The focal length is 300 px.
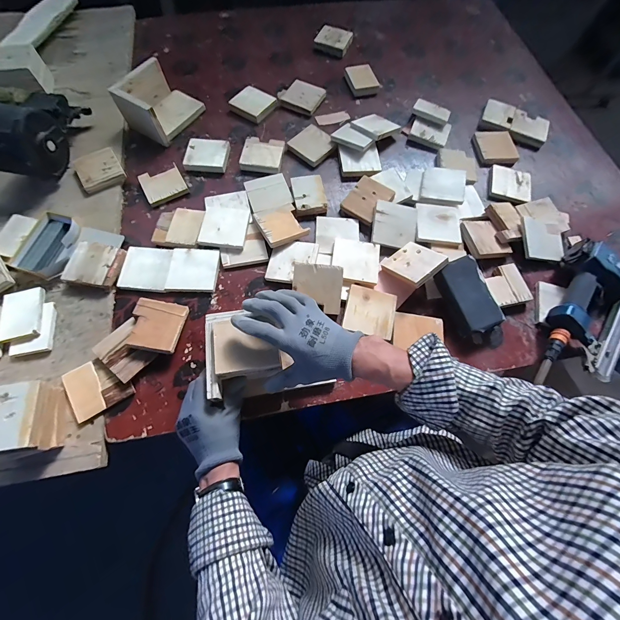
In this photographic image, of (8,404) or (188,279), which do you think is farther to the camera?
(188,279)

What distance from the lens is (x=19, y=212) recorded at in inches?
24.02

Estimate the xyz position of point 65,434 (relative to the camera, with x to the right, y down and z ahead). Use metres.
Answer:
(-0.381, 0.194, 0.472)

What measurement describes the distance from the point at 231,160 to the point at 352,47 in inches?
20.56

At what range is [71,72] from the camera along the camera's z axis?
789 millimetres

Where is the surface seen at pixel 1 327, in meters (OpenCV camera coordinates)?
(-0.524, 0.029, 0.516)

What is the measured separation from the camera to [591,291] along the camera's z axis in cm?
57.6

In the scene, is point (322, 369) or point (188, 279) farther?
point (188, 279)

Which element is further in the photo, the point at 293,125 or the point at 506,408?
the point at 293,125

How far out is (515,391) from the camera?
0.35 m

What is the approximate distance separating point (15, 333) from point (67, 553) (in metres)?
0.88

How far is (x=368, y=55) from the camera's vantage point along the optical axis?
85.1cm

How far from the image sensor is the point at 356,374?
0.39 m

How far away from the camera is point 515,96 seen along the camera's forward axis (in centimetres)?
81.8

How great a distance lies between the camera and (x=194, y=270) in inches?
22.99

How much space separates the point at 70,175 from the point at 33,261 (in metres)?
0.23

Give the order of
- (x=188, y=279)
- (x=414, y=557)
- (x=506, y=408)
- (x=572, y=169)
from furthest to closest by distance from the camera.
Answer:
(x=572, y=169), (x=188, y=279), (x=506, y=408), (x=414, y=557)

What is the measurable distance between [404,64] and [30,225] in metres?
0.99

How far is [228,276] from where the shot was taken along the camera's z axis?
591 mm

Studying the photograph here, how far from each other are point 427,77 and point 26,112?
0.93 m

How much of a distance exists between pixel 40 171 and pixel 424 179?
79.9 cm

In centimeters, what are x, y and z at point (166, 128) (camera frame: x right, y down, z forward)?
(-34.5, -43.5, 72.8)

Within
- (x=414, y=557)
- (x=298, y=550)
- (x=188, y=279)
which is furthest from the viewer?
(x=188, y=279)
